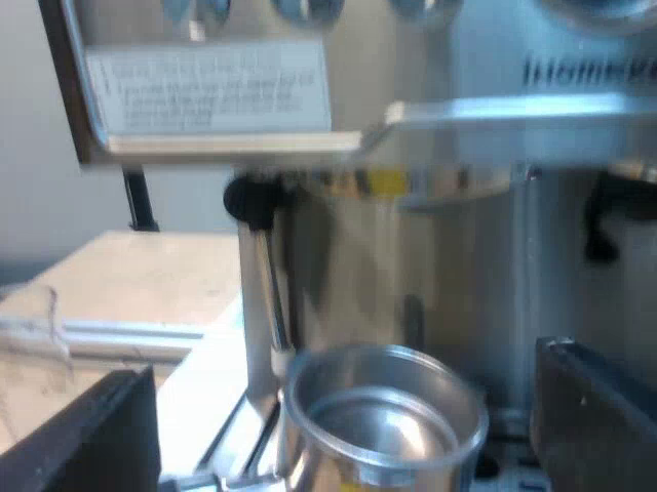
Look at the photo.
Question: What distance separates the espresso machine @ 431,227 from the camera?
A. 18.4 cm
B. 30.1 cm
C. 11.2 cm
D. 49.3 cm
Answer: B. 30.1 cm

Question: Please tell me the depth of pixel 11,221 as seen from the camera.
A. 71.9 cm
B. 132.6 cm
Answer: B. 132.6 cm

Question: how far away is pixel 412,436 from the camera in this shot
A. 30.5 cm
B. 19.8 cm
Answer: B. 19.8 cm

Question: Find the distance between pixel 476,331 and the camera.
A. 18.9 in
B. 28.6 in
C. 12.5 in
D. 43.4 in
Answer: C. 12.5 in

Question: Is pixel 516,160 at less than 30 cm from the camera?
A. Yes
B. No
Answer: A. Yes

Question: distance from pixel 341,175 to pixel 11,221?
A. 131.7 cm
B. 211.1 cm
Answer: A. 131.7 cm

